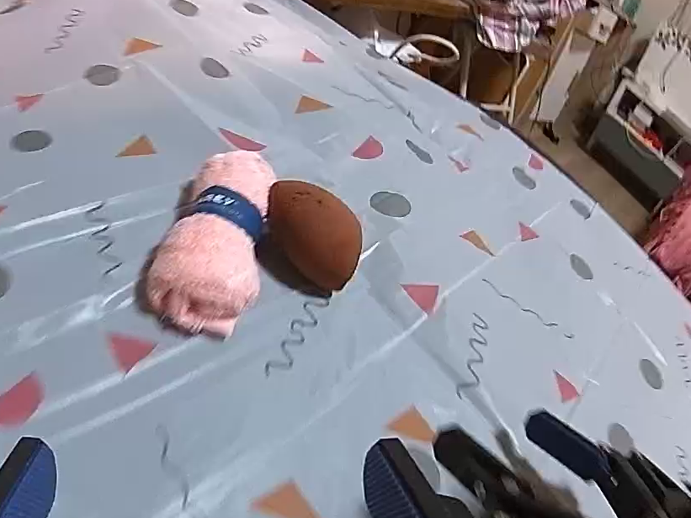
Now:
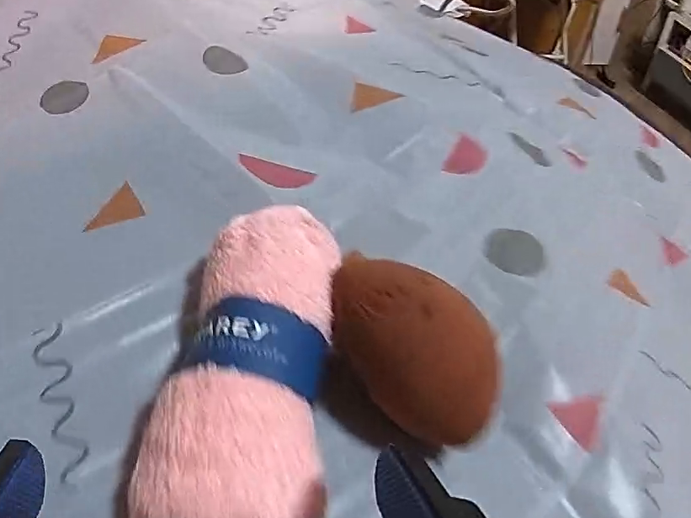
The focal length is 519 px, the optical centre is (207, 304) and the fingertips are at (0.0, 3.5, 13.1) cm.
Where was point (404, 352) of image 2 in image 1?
[307, 224]
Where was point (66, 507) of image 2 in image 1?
[105, 290]
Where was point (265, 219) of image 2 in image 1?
[234, 156]
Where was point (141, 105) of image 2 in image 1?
[156, 89]
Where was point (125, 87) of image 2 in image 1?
[145, 75]
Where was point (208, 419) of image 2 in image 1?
[200, 232]
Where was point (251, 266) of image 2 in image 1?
[225, 175]
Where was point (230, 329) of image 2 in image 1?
[211, 199]
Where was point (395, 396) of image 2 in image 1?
[301, 252]
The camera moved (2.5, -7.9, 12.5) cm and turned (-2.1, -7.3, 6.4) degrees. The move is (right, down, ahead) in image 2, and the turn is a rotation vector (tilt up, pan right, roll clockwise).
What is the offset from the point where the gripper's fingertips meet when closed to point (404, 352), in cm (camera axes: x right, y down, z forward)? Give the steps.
Same point in image 1: (307, 224)
Lens distortion: small
Without the rotation = (307, 224) rotated by (2.1, 7.3, -6.4) degrees = (367, 187)
Parallax in y = 187 - 352 = -165 px
Pixels from centre = 187 - 304 = -117 px
Depth = (focal length * move down - pixels from centre * move ahead) / parallax = (519 * (-7.9) - (-117) * 12.5) / (-165) = (-4100.1 - (-1462.5)) / (-165) = -2637.6 / (-165) = 16.0 cm
Right of the camera ~ 6.4 cm
Down from the camera ~ 1.6 cm
Offset = (right, down, depth) - fingertips = (6.4, 1.6, 16.0) - (0.0, 3.5, 13.1) = (6.4, -1.9, 2.9) cm
Between the fingers? no
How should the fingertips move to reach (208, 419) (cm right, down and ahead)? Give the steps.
Same point in image 1: (200, 232)
Lens distortion: small
Without the rotation = (200, 232) rotated by (2.1, 7.3, -6.4) degrees = (257, 210)
Parallax in y = 210 - 419 = -209 px
Pixels from centre = 210 - 304 = -94 px
Depth = (focal length * move down - pixels from centre * move ahead) / parallax = (519 * (-7.9) - (-94) * 12.5) / (-209) = (-4100.1 - (-1175)) / (-209) = -2925.1 / (-209) = 14.0 cm
Right of the camera = (x - centre x) * depth / focal length = (208 - 207) * 14.0 / 519 = 0.0 cm
Down from the camera = (y - centre y) * depth / focal length = (419 - 304) * 14.0 / 519 = 3.1 cm
Offset = (right, down, depth) - fingertips = (0.0, 3.1, 14.0) - (0.0, 3.5, 13.1) = (0.0, -0.4, 0.9) cm
Between the fingers? maybe
